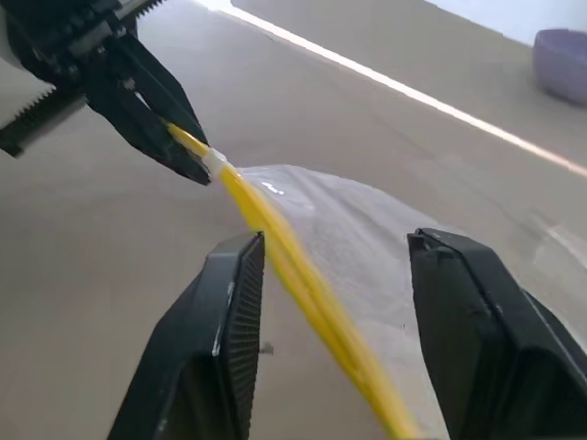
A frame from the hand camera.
Q1. Of pixel (x=285, y=124) and pixel (x=256, y=338), which lies nearer to the camera?
A1. pixel (x=256, y=338)

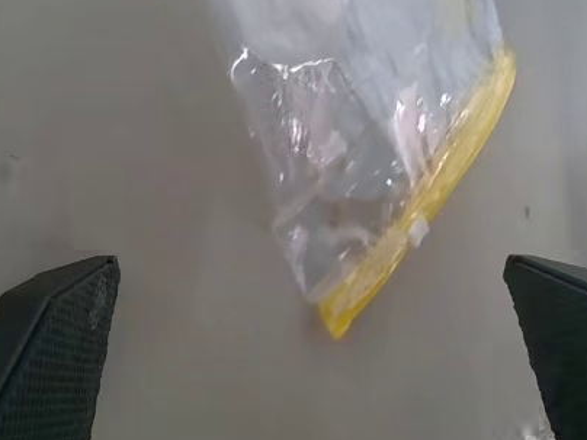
Q2. Of pixel (x=166, y=7) and pixel (x=409, y=238), which lies nearer to the camera?
A2. pixel (x=166, y=7)

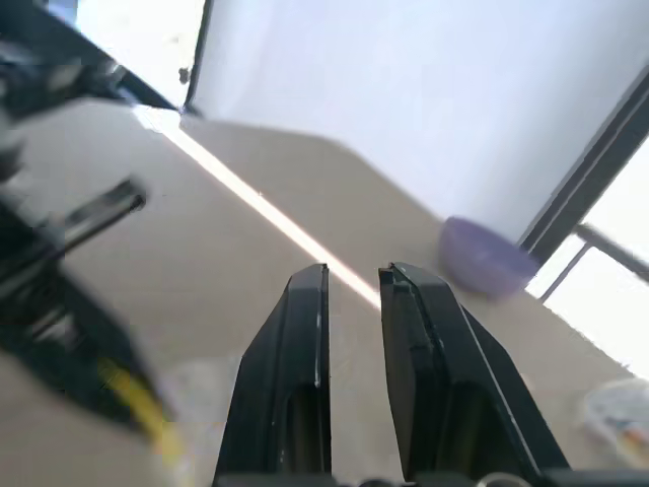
Q3. Of pixel (x=423, y=326) and pixel (x=277, y=237), which lies nearer to the camera?
A3. pixel (x=423, y=326)

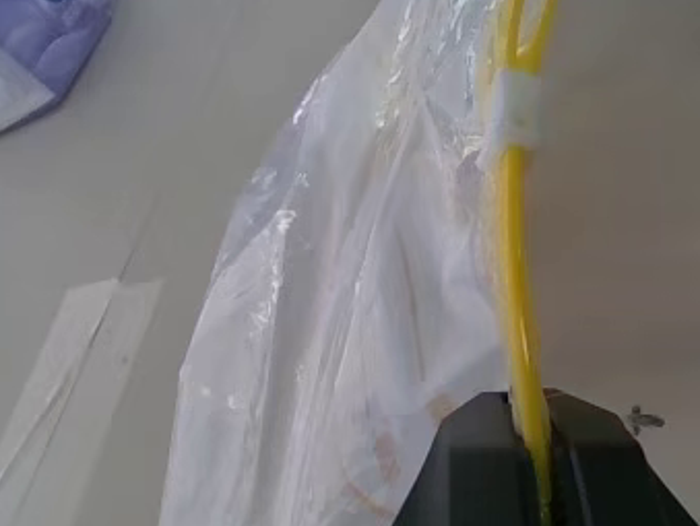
Q4. Of pixel (x=552, y=430) and pixel (x=174, y=118), which lies nearer to the camera?
A4. pixel (x=552, y=430)

